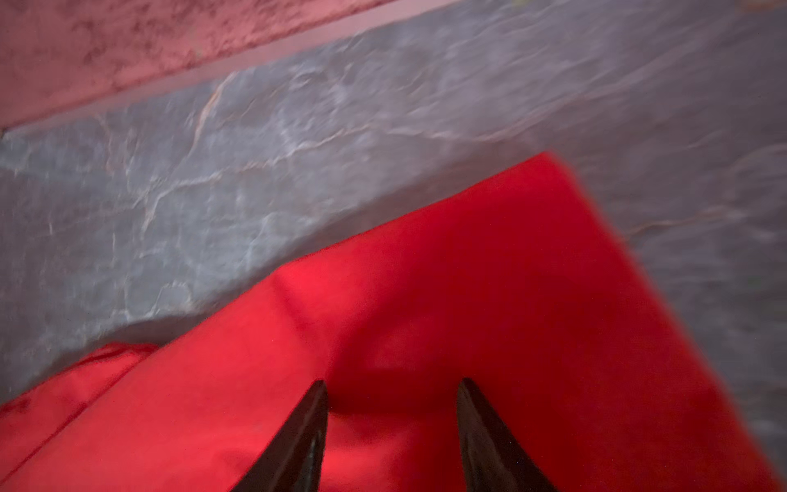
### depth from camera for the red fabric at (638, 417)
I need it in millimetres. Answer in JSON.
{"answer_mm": 78}

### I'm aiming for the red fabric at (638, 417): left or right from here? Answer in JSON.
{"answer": "right"}

